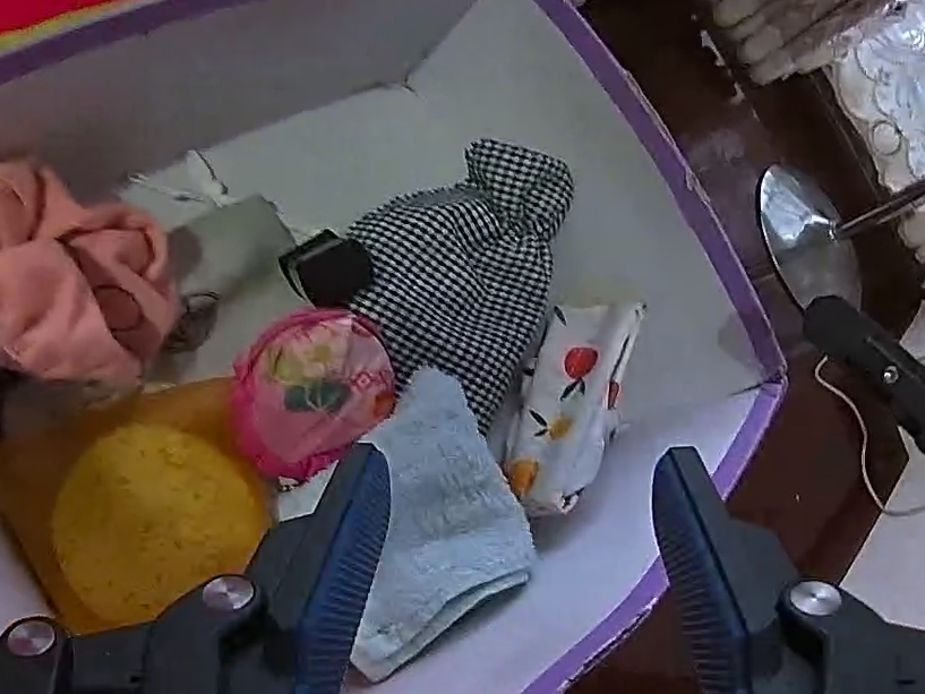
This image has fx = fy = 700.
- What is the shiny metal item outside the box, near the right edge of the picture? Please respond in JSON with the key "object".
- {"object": "a rounded metal piece resembling the bowl of a spoon or ladle"}
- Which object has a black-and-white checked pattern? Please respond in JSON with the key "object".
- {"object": "fabric pouch"}
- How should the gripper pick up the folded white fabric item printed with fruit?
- It should close gently across the narrow sides of the item and lift it straight up, avoiding the neighbouring fabrics.
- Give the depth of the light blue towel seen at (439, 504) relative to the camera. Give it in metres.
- 0.265 m.
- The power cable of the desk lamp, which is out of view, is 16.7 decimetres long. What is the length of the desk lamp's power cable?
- The desk lamp's power cable is 16.7 decimetres long.
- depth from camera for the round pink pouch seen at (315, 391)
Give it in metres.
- 0.246 m.
